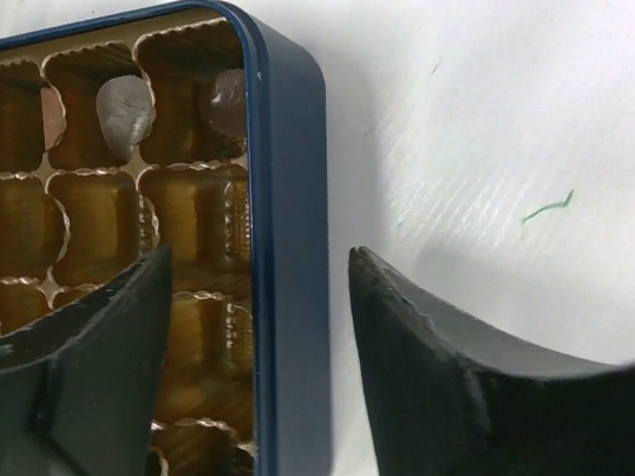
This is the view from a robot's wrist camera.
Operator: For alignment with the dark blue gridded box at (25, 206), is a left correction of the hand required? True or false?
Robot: True
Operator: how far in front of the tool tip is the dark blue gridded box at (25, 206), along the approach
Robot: 5.2 cm.
